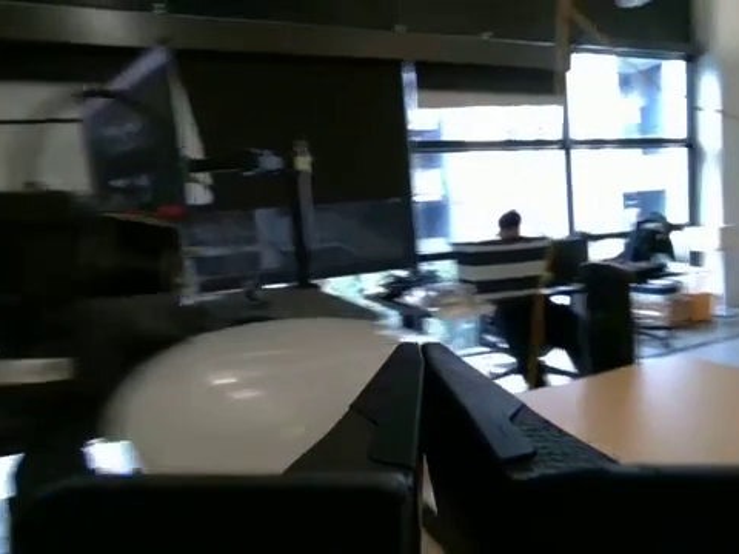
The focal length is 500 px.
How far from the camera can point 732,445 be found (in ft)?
2.278

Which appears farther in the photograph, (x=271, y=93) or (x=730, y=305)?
(x=730, y=305)

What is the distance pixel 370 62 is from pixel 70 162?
1864 millimetres

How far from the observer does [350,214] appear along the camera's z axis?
10.652 ft

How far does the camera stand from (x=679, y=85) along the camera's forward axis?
13.033 feet

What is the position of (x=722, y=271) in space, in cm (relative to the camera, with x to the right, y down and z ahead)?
(285.9, -4.4, 397.4)

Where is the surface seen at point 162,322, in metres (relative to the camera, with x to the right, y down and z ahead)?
(-0.087, 0.019, 0.210)

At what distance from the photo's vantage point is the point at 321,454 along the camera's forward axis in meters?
0.062

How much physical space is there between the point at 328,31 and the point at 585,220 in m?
2.303

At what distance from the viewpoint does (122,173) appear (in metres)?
1.105

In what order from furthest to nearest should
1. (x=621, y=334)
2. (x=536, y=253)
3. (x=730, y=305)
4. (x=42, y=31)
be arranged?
(x=730, y=305) → (x=42, y=31) → (x=536, y=253) → (x=621, y=334)

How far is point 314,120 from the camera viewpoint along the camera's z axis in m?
3.143

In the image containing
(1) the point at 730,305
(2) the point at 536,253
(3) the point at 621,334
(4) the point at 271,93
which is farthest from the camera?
(1) the point at 730,305

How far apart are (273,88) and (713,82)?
3.426 metres

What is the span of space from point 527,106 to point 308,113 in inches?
62.97

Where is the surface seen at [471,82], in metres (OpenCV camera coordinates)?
(0.709, -1.347, 3.441)

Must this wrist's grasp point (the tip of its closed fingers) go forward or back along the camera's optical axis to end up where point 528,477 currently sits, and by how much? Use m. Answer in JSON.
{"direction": "back", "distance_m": 0.054}

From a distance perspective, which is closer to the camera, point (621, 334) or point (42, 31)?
point (621, 334)

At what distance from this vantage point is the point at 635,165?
3890mm

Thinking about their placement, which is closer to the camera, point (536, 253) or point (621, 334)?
point (621, 334)

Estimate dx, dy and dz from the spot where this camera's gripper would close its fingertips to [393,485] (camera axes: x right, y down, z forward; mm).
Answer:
(-10, -4, -74)

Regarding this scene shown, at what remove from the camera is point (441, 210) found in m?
3.447

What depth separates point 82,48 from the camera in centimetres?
258.4

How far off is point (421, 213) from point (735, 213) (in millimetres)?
2692

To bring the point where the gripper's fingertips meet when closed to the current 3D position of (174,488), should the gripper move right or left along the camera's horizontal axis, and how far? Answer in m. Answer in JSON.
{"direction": "left", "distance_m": 0.026}

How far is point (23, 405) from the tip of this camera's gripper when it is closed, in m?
0.156

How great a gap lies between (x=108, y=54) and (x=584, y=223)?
331.4 centimetres
